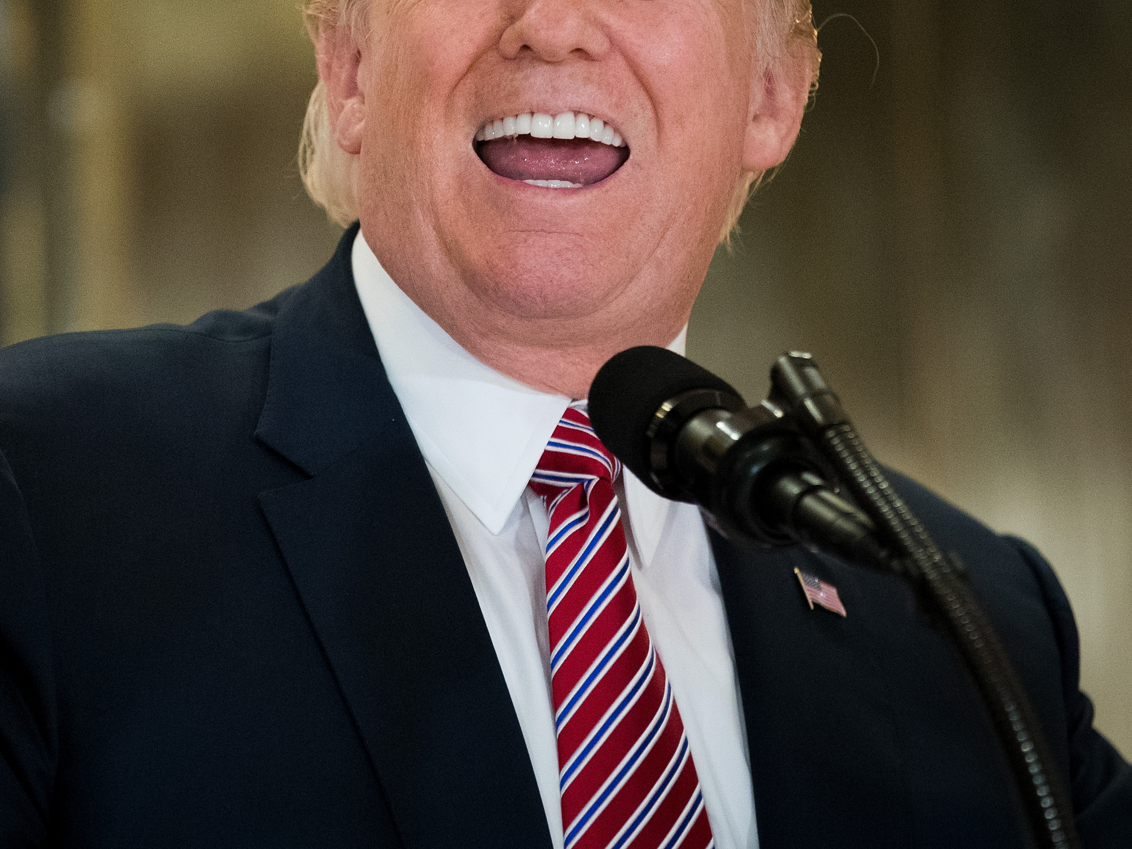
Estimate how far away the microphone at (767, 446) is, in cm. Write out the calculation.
Edge pixels: (589, 391), (903, 557)
True size across the line of sight ~ 11.4 cm
Size in the image = sqrt((903 - 589)**2 + (557 - 391)**2) = 355 px
Focal length ~ 5620 px
Distance = focal length * true size / size in the image = 5620 * 11.4 / 355 = 180.5 cm
